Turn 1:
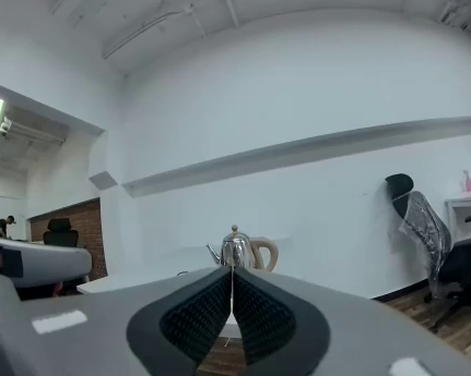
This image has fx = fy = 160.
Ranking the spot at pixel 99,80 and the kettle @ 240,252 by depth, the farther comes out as the spot at pixel 99,80.
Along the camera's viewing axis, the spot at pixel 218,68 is 1.42 m out.
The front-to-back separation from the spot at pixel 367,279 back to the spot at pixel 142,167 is 0.52 m.
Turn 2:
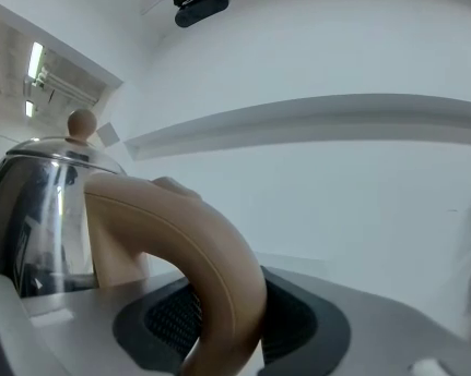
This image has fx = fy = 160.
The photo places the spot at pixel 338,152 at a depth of 0.70 m.
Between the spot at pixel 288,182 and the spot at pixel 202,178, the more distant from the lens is the spot at pixel 202,178.
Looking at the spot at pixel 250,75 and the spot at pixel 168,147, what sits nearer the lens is the spot at pixel 250,75.
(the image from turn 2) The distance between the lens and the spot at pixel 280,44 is 0.80 m.
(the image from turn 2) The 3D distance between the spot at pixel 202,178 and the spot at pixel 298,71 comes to 0.82 m.
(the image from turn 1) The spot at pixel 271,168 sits 1.33 m from the camera.
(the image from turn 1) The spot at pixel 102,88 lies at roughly 1.54 m from the camera.
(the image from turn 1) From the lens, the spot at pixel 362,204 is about 1.10 m away.
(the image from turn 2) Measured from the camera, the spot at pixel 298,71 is 0.71 m away.
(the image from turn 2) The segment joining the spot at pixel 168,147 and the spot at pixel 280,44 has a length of 1.07 m.
